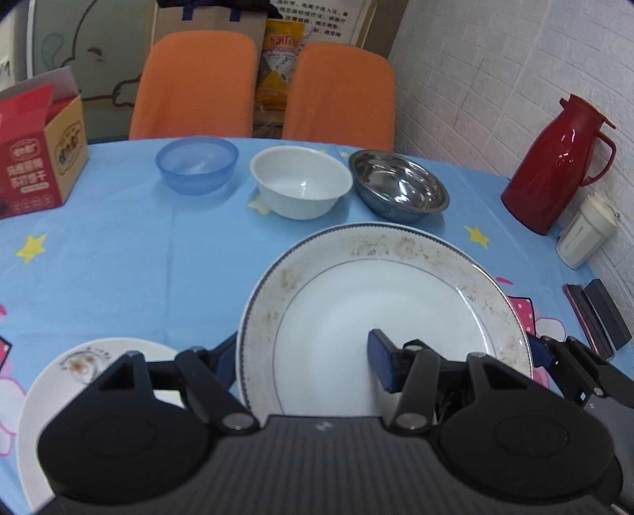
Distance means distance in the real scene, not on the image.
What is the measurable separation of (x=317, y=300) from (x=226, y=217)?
0.186 m

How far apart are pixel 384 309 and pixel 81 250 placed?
0.291 metres

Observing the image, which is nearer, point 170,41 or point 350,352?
point 350,352

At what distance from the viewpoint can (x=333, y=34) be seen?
3.300 ft

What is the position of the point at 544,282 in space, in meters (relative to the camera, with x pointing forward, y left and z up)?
(0.379, -0.346, -0.030)

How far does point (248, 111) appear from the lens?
720mm

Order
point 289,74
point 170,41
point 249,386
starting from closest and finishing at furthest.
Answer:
1. point 249,386
2. point 170,41
3. point 289,74

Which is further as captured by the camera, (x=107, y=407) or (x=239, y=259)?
(x=239, y=259)

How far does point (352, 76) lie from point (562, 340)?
88.3 centimetres

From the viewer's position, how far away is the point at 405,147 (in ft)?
3.526

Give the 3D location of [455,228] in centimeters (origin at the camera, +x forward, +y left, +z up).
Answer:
(40.2, -18.7, 5.1)

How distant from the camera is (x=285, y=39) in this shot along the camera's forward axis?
3.028 feet

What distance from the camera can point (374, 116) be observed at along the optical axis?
873 millimetres

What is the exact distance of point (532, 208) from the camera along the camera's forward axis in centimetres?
46.8

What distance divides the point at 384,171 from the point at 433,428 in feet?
1.271

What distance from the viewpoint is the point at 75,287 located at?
197mm

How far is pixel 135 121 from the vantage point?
0.644 metres

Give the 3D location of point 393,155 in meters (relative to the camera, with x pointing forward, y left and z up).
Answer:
(0.413, -0.098, 0.162)

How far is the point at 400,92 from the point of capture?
3.500 feet

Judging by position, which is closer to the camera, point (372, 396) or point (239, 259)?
point (372, 396)

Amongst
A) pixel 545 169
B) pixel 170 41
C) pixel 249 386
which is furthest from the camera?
pixel 170 41

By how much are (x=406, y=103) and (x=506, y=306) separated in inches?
43.60

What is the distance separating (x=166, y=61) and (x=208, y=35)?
0.138 m
